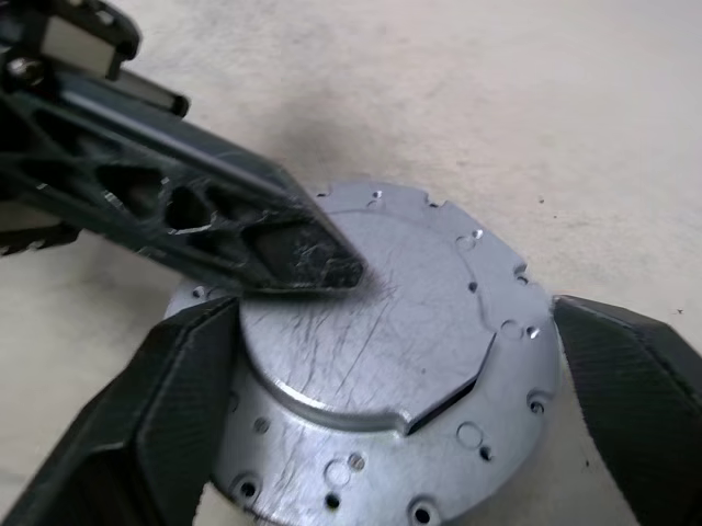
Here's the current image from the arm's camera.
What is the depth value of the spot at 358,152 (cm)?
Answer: Roughly 15.5 centimetres
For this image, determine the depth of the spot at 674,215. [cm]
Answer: Roughly 14.2 centimetres
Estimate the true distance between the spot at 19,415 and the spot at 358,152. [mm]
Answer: Roughly 122 millimetres
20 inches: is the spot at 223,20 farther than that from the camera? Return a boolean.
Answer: False
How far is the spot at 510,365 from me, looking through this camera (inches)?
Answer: Roughly 3.4 inches
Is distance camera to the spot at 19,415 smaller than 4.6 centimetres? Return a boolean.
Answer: False
